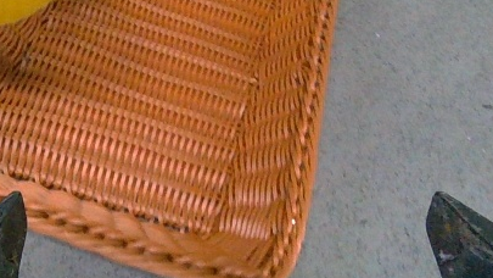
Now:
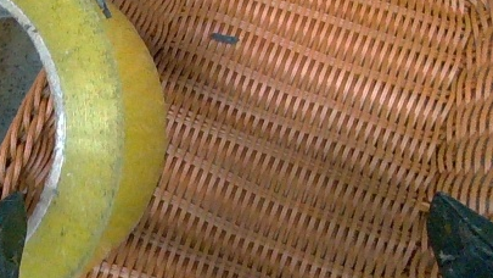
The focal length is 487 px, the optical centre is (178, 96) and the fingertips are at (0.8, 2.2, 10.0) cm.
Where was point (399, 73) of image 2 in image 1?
[233, 5]
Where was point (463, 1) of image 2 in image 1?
out of view
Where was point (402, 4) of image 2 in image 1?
out of view
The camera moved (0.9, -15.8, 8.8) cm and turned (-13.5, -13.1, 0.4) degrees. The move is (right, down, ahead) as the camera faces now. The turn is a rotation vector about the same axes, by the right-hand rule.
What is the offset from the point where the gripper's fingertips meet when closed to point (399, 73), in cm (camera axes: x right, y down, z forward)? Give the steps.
Match in image 1: (233, 5)
Lens distortion: small
With the camera's turn undone = (233, 5) rotated by (13.5, 13.1, -0.4) degrees = (360, -132)
Parallax in y = -132 − 73 = -205 px
Pixels from centre = -132 − 96 = -228 px
Depth = (focal length × move down − pixels from centre × move ahead) ÷ parallax = (487 × (-15.8) − (-228) × 8.8) ÷ (-205) = (-7694.6 − (-2006.4)) ÷ (-205) = -5688.2 ÷ (-205) = 27.7 cm
Right of the camera = (x − centre x) × depth ÷ focal length = (399 − 178) × 27.7 ÷ 487 = 12.6 cm
Down from the camera = (y − centre y) × depth ÷ focal length = (73 − 96) × 27.7 ÷ 487 = -1.3 cm
From the fingertips = (right, down, depth) − fingertips = (12.6, -1.3, 27.7) − (0.8, 2.2, 10.0) = (11.8, -3.5, 17.7) cm
Is that point where the fingertips would close? no
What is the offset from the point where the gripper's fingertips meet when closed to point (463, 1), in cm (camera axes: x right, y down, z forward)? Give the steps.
Match in image 1: out of view, so can't triangulate
Depth ≈ 29.2 cm
Right of the camera ≈ 17.3 cm
Down from the camera ≈ -5.7 cm
From the fingertips = (right, down, depth) − fingertips = (17.3, -5.7, 29.2) − (0.8, 2.2, 10.0) = (16.5, -7.9, 19.2) cm
Is that point where the fingertips would close? no
